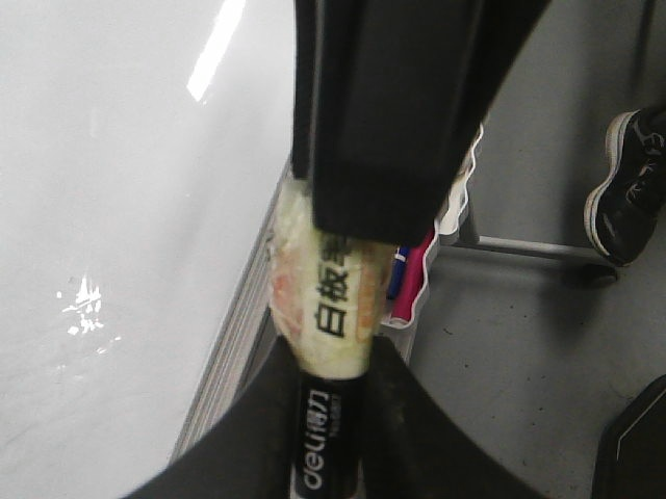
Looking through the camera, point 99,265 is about 22.0 cm away.
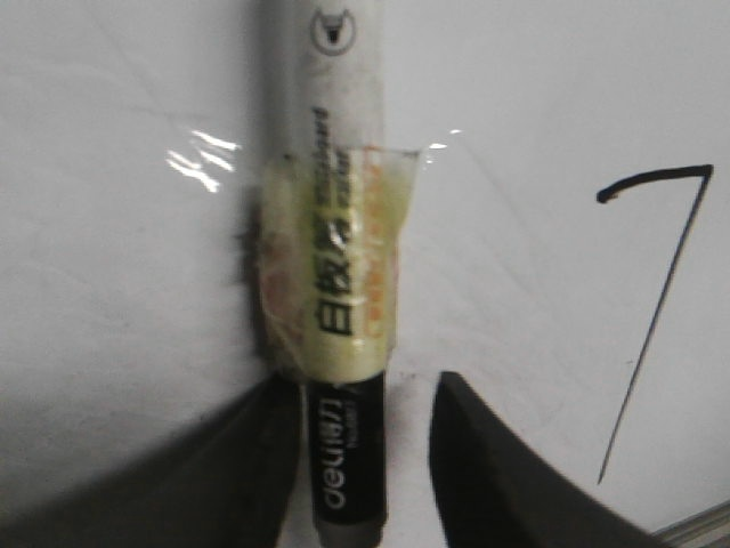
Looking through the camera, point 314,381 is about 9.4 cm away.
